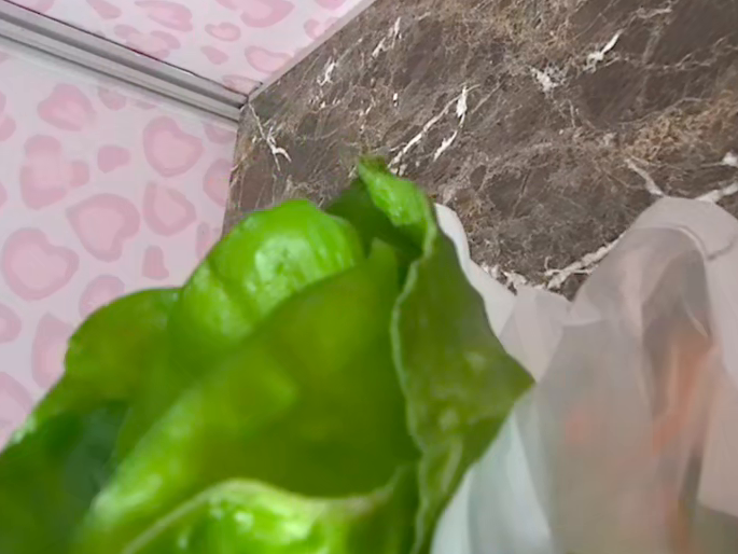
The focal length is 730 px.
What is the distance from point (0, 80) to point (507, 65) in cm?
60.2

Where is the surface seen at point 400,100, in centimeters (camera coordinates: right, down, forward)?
(2.9, -14.1, 60.2)

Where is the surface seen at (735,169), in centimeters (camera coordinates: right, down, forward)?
(17.9, -4.9, 32.8)

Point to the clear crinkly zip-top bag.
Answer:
(677, 421)

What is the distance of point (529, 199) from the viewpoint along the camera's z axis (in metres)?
0.447

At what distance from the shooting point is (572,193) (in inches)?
16.39

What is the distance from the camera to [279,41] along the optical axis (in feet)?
2.707

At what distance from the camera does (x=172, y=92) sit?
2.975 ft

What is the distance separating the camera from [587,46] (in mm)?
425

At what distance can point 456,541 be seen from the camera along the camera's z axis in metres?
0.088

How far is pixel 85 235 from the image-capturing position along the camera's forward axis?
859 mm

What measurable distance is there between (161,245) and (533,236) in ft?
1.886

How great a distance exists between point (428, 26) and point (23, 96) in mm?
495

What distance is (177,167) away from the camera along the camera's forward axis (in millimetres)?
925
